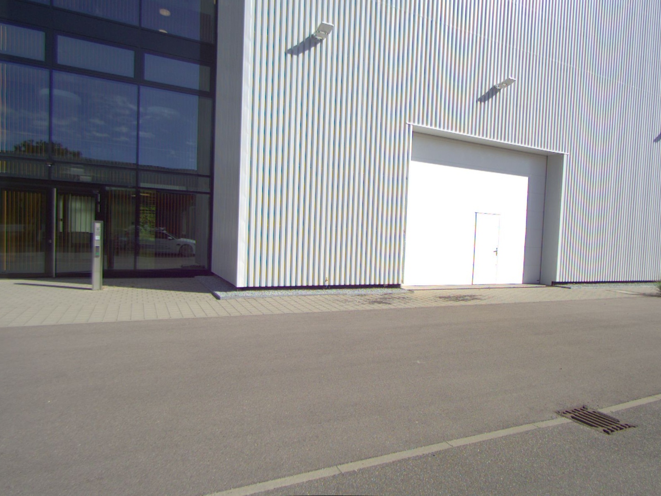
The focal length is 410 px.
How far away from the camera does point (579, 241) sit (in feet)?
47.8

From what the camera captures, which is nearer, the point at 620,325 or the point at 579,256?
the point at 620,325

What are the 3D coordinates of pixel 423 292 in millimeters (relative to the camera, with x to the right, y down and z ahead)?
(2408, 1116, 10483)

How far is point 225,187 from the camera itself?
10632 mm

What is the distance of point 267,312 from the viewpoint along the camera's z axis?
7.37 meters

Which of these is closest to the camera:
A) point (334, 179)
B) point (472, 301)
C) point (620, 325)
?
point (620, 325)

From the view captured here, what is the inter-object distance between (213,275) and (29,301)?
5.07 m

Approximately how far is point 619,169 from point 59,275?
62.8 ft

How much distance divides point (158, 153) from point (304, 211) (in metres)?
5.25

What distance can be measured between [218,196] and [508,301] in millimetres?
8114

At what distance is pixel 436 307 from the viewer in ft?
28.4

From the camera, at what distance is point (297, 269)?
32.6 feet

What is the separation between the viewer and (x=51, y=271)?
10890 millimetres

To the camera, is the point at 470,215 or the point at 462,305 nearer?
the point at 462,305

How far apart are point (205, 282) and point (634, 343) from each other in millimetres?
9160

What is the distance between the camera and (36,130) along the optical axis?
10.7m

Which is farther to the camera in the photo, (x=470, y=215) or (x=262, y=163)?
(x=470, y=215)

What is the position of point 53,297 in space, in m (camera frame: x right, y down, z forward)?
(-5.37, 0.91, 7.90)

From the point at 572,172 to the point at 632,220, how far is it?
4.13 metres

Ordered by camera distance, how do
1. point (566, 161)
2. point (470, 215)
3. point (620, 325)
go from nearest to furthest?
point (620, 325), point (470, 215), point (566, 161)

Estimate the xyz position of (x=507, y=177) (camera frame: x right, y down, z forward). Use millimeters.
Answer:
(6027, -2292, 13789)

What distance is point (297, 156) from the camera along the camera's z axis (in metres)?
9.85

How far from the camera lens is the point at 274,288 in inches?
381
